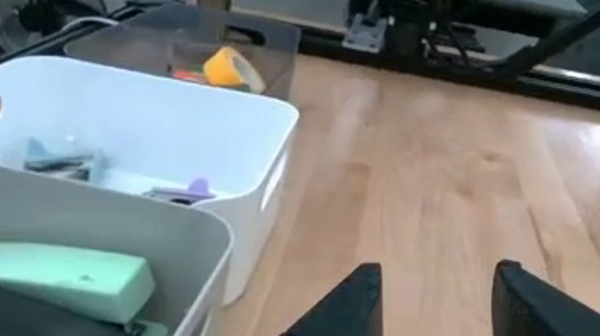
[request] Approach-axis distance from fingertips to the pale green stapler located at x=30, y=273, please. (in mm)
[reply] That'd be 113 mm.
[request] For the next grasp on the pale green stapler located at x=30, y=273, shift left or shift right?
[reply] That's left.
